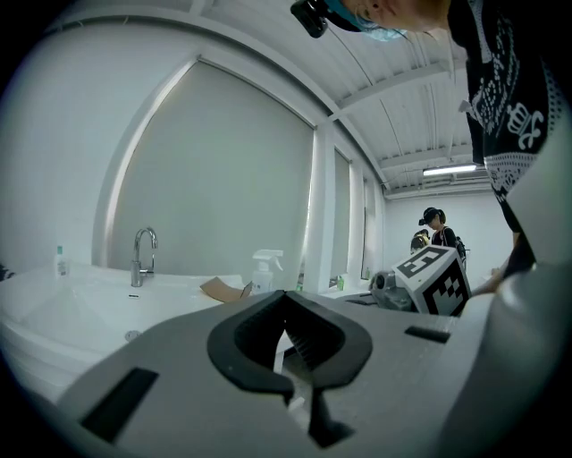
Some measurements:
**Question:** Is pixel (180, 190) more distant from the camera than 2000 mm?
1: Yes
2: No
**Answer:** 2

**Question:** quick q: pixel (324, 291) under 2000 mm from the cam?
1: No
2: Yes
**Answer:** 2

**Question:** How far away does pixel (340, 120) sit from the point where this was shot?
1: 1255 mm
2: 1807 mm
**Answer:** 2

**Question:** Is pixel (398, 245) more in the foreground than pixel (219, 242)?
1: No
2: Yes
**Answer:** 1

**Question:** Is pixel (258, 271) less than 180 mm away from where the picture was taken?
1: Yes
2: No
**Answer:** 2

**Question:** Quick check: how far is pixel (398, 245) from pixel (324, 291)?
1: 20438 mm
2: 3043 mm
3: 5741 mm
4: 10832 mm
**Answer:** 2

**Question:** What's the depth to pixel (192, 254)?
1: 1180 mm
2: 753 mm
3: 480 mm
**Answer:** 2

